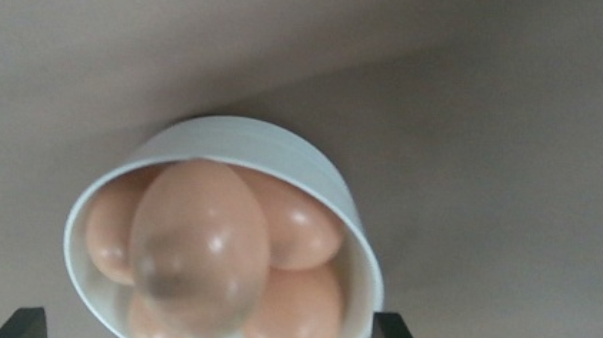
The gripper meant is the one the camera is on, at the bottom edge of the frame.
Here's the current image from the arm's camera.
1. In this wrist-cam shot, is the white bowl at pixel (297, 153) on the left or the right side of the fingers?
right
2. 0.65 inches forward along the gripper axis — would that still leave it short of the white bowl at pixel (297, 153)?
yep
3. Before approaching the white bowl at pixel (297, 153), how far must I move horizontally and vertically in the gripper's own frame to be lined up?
right 1.1 inches, up 1.8 inches
